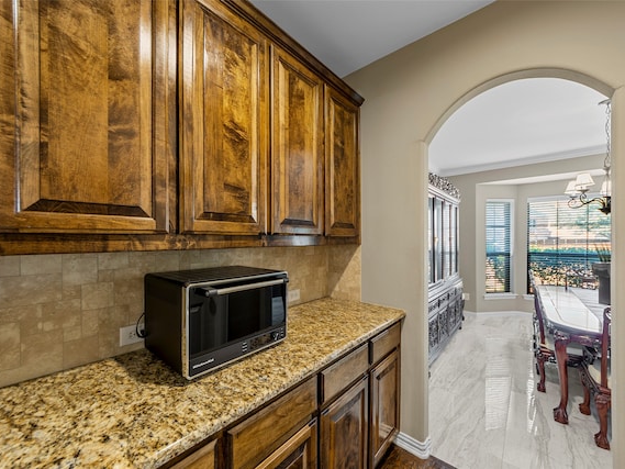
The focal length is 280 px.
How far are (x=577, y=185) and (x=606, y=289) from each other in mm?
1201

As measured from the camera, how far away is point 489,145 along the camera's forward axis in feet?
13.2

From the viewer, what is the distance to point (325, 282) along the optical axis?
242 cm

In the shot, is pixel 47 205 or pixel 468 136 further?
pixel 468 136

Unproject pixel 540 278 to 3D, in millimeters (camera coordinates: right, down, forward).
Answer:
(4218, 811, 5234)

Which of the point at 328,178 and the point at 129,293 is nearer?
the point at 129,293

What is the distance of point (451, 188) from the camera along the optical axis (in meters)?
4.13

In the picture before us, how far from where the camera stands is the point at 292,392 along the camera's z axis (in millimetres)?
1110

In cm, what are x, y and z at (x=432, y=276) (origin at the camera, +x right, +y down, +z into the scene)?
(142, 50, 336)

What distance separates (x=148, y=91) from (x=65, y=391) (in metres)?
1.08

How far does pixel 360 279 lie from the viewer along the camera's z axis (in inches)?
86.7

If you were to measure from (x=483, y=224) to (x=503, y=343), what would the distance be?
7.55 ft

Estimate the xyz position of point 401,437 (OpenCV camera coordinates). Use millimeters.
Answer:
(618, 1413, 1957)

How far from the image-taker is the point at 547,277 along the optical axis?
518 centimetres

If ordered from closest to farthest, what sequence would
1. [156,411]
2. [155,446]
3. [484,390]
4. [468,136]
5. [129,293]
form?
[155,446] → [156,411] → [129,293] → [484,390] → [468,136]

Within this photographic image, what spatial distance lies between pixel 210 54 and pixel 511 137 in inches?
158

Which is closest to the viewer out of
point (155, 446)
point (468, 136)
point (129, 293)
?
point (155, 446)

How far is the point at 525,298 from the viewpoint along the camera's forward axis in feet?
17.4

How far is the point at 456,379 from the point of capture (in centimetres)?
301

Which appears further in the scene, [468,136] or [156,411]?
[468,136]

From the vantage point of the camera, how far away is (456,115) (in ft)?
10.1

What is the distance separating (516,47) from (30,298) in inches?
98.6

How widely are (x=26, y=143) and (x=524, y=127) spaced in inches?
171
